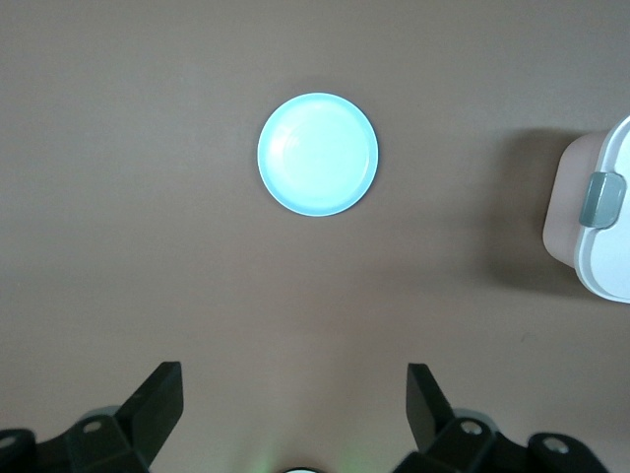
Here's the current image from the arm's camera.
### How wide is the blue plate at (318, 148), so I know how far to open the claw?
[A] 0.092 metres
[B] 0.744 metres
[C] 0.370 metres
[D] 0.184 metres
[D] 0.184 metres

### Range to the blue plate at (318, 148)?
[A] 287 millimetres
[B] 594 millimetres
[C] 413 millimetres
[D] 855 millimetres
[B] 594 millimetres

